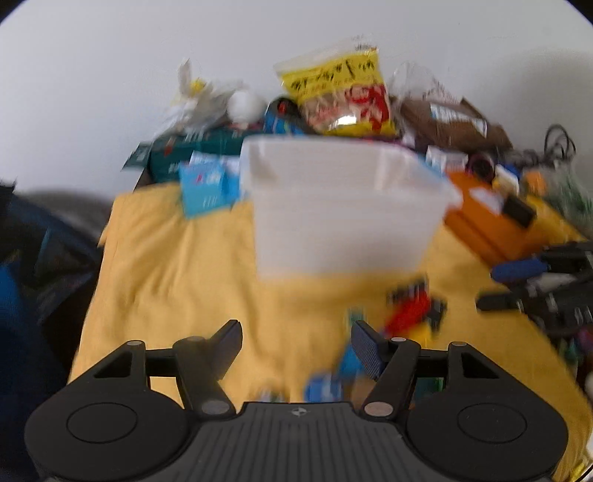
Does the surface at <334, 120> or the surface at <202, 96> sit farther from the camera?
The surface at <334, 120>, it's more distant.

The surface at <117, 129> — depth?
Roughly 57.8 cm.

Taking 17 cm as the threshold, is the surface at <372, 214> beyond it from the camera? Yes or no?
Yes.

What's the range from the camera to the surface at <265, 300>?
32.7 cm or so.

Can you measure the surface at <117, 129> to the surface at <372, 214>?
roughly 71.4 cm

